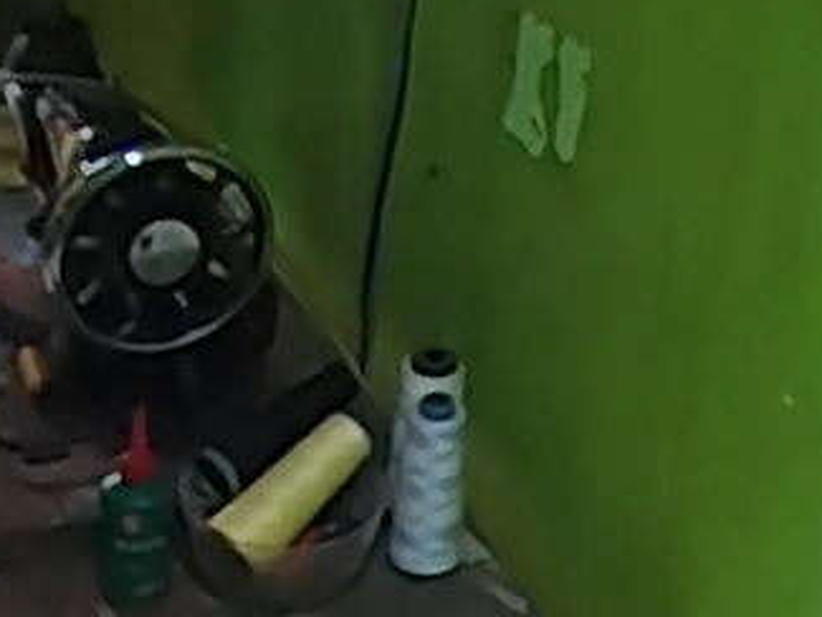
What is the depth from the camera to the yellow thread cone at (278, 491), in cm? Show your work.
Edges: (232, 550), (368, 434)
Actual size across the view ≈ 10.8 cm
Size in the image = √((368 - 232)² + (550 - 434)²) = 179 px
Focal length ≈ 1610 px
Distance from the camera = focal length × actual size / size in the image = 1610 × 10.8 / 179 = 97.1 cm
